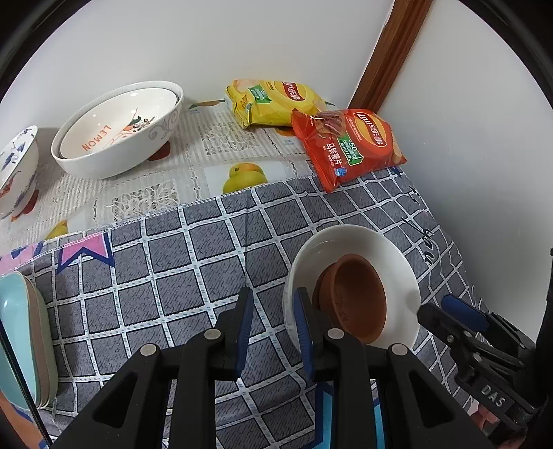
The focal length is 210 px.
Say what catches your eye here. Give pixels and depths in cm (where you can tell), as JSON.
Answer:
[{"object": "lace-and-fruit table cover", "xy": [214, 145]}, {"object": "yellow chip bag", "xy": [273, 104], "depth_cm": 26.5}, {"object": "pale blue dish", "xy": [17, 332]}, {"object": "white wall", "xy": [207, 41]}, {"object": "large white bowl", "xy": [131, 152], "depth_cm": 17.3}, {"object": "blue-patterned bowl", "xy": [17, 166]}]

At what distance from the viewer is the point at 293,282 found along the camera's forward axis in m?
0.135

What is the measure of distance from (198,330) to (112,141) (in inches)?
11.25

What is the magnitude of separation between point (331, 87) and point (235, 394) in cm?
58.1

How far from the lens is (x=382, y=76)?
350 millimetres

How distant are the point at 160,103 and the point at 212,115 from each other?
0.092 meters

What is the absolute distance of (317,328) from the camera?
0.269ft

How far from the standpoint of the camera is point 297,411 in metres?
0.137

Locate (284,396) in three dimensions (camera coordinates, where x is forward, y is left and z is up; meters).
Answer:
(0.137, -0.010, -0.125)

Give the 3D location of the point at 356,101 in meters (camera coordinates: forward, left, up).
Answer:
(0.441, -0.219, 0.367)

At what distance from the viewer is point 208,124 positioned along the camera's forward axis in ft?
0.931

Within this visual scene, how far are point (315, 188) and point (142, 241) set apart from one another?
0.204 meters

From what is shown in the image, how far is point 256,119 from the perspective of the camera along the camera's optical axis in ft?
0.879

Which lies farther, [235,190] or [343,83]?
[343,83]

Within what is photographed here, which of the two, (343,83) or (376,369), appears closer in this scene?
(376,369)

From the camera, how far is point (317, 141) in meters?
0.237

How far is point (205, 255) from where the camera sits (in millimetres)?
186

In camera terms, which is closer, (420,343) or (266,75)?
(420,343)
